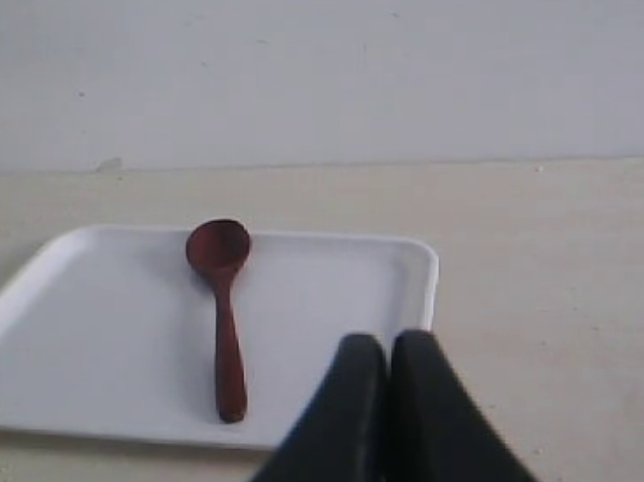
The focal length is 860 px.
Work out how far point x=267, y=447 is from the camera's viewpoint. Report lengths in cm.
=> 42.3 cm
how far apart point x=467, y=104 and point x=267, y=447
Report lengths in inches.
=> 13.7 in
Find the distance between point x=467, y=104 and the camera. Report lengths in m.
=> 0.669 m
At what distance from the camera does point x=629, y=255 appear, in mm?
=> 559 mm
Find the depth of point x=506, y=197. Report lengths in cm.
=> 64.0 cm
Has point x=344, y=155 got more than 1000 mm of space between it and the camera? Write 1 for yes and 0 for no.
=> 0
